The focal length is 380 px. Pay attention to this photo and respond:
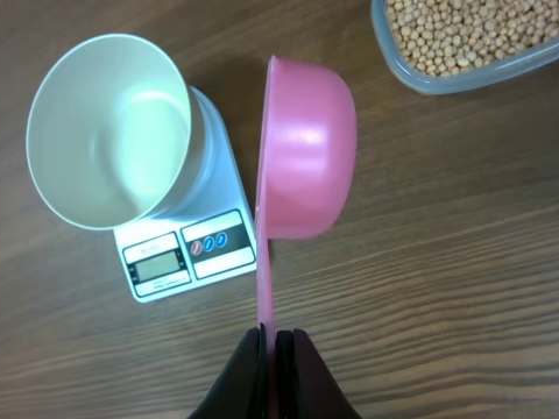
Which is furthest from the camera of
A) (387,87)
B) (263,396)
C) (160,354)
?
(160,354)

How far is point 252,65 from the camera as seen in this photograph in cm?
39.2

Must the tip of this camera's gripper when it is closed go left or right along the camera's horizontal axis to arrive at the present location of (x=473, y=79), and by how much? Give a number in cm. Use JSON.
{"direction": "right", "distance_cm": 13.8}

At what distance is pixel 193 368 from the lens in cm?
39.4

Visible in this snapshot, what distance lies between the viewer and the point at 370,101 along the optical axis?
0.36 metres

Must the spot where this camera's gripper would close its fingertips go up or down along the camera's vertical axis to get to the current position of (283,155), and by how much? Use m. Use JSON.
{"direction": "up", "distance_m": 0.052}

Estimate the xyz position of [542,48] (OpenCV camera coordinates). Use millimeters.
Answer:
(179, -110, 255)

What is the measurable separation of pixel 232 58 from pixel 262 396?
0.38 meters

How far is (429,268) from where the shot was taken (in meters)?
0.33

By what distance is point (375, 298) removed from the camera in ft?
1.13

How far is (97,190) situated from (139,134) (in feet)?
0.23

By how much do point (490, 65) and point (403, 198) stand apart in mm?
126

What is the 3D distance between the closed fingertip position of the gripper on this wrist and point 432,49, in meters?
0.27

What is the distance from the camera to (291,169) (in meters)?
0.12

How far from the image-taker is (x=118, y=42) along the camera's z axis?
0.32m

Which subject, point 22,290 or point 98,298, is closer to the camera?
point 98,298

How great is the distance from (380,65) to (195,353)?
342 mm

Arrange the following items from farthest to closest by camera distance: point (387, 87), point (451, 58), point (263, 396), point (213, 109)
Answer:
1. point (213, 109)
2. point (387, 87)
3. point (451, 58)
4. point (263, 396)

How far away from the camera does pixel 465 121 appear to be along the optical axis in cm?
33.2

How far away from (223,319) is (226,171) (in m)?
0.15

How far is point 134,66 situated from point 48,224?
0.24m

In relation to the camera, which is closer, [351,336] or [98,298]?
[351,336]

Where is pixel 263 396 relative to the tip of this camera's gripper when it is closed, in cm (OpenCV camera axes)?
(-0.2, 0.2, -2.0)

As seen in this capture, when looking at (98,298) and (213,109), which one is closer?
(213,109)

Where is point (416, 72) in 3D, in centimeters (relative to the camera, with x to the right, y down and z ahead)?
(10.0, -10.0, 27.6)

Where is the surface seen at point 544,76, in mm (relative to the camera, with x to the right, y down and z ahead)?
(223, -112, 316)

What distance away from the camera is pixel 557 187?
1.015 feet
